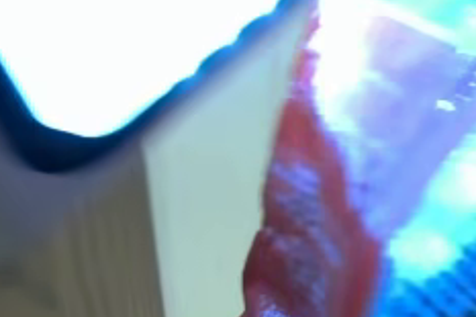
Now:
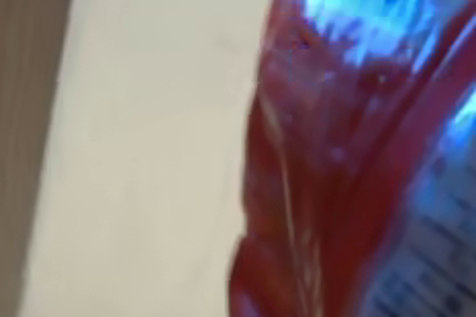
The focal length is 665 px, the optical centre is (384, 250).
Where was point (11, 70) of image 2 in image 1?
[119, 270]
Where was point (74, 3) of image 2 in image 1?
[159, 184]
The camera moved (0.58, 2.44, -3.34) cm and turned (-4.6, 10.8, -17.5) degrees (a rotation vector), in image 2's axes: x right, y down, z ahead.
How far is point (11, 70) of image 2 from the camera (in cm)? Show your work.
In image 1: (119, 270)
Lens distortion: small
With the camera's turn undone = (119, 270) rotated by (4.6, -10.8, 17.5) degrees = (-25, 107)
Disparity in y = 107 - 70 = 37 px
Pixels from centre = 107 - 250 = -143 px
Depth = (focal length * move down - pixels from centre * move ahead) / disparity = (665 * 2.44 - (-143) * (-3.34)) / 37 = (1622.6 - 477.62) / 37 = 1144.98 / 37 = 30.9 cm
